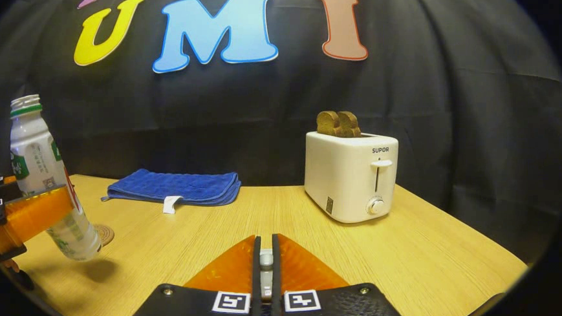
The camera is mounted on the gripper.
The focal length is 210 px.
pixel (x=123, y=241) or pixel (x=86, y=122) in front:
Pixel (x=123, y=241).
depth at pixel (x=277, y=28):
48 centimetres.
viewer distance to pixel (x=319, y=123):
45 centimetres.
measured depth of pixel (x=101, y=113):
46 centimetres.
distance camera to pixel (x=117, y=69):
43 centimetres.
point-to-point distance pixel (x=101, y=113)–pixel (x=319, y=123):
66 centimetres.
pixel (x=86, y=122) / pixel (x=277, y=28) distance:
72 centimetres.
